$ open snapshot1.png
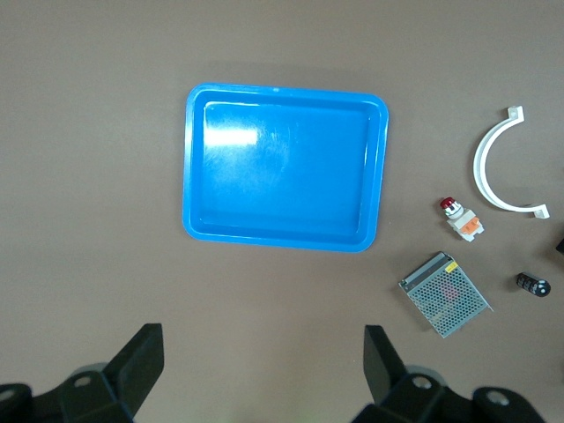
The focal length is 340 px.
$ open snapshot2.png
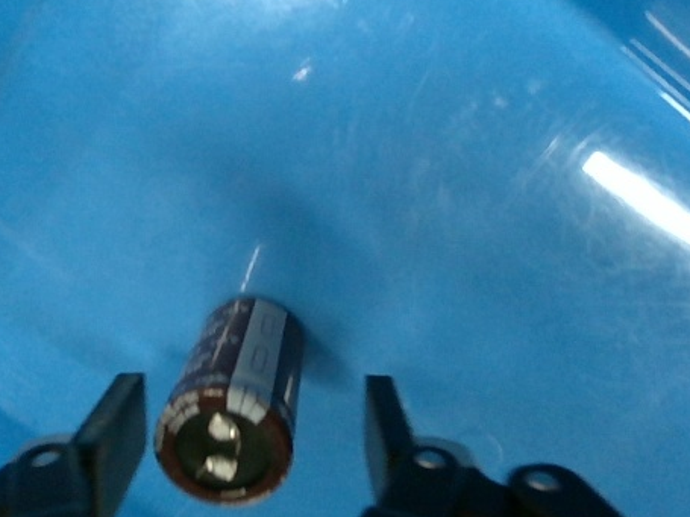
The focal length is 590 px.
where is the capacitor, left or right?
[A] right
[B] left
[B] left
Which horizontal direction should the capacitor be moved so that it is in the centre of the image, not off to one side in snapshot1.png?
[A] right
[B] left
[B] left
